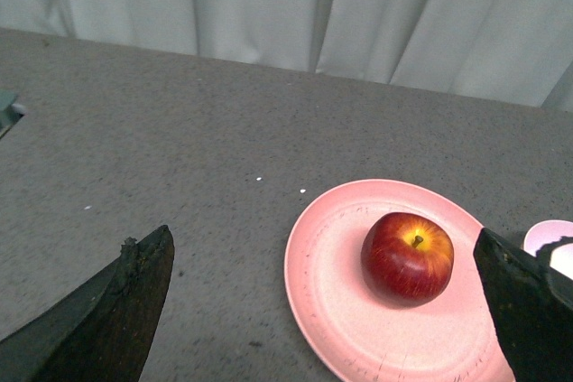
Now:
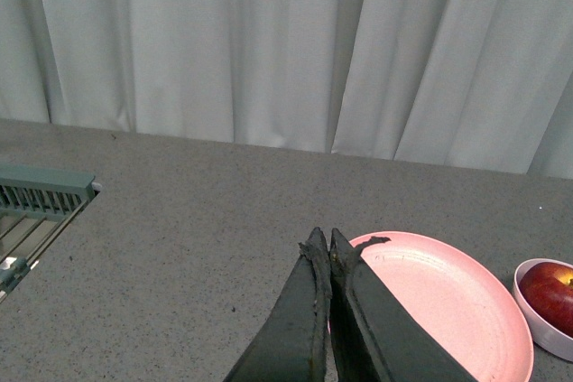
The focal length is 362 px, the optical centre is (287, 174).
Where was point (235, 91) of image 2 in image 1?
out of view
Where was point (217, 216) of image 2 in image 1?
[170, 151]
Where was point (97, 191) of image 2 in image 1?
[20, 115]
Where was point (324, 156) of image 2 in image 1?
[306, 77]
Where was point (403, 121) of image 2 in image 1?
[406, 36]
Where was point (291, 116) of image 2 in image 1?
[268, 25]
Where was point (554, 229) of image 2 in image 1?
[565, 177]
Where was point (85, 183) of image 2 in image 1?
[3, 105]
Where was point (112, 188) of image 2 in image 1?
[39, 112]
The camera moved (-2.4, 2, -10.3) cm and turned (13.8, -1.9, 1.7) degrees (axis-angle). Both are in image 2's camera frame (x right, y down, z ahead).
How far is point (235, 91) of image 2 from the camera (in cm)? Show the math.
Same point in image 1: out of view, so can't triangulate
Estimated depth: about 69.0 cm
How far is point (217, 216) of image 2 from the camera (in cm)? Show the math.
Same point in image 1: (170, 151)
Lens distortion: small
Corrected for the turn = (170, 151) rotated by (-13.8, 1.9, -1.7) degrees = (182, 242)
Parallax in x = 182 - 217 = -35 px
Pixels from centre = 182 - 287 = -105 px
Depth = (focal length * move right - pixels from centre * move ahead) / parallax = (362 * (-2.4) - (-105) * (-10.3)) / (-35) = (-868.8 - 1081.5) / (-35) = -1950.3 / (-35) = 55.7 cm
